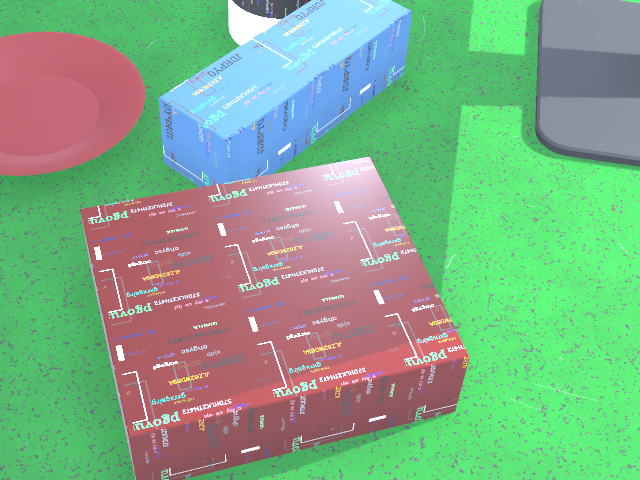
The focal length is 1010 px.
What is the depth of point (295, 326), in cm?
60.3
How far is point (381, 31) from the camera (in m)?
0.796
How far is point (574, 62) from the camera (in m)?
0.873
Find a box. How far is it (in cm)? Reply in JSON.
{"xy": [267, 318], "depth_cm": 60.6}
